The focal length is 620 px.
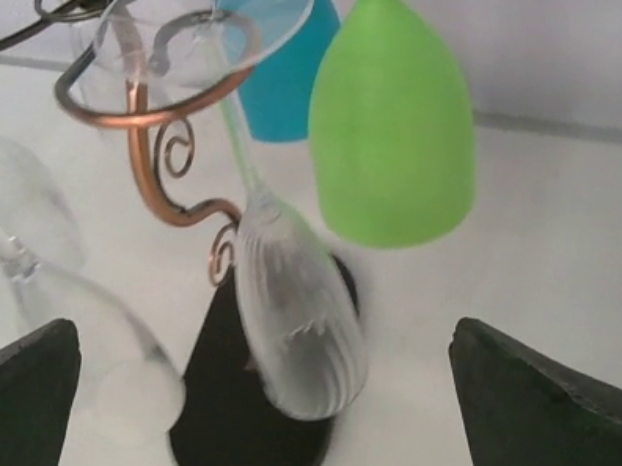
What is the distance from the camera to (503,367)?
118 mm

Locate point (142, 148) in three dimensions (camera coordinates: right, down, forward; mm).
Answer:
(-76, -38, 274)

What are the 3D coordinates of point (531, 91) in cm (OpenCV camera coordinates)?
(21.3, -13.6, 61.2)

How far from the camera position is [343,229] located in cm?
31.7

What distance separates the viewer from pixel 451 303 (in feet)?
1.623

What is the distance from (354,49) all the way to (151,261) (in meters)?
0.362

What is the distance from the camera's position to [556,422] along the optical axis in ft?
0.315

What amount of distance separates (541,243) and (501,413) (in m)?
0.431

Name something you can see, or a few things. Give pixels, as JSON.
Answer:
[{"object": "wine glass", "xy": [299, 316]}, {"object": "green glass", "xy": [390, 134]}, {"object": "blue glass", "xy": [270, 82]}]

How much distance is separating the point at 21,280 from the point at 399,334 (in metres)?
0.318

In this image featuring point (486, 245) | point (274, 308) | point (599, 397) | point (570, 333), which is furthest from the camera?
point (486, 245)

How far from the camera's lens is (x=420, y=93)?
0.870ft

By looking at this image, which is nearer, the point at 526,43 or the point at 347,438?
the point at 347,438

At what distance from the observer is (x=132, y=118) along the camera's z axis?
0.482ft

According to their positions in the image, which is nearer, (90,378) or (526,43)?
(90,378)

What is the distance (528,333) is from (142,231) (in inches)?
14.17

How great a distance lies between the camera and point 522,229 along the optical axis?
0.532m

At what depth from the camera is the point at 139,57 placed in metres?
0.173
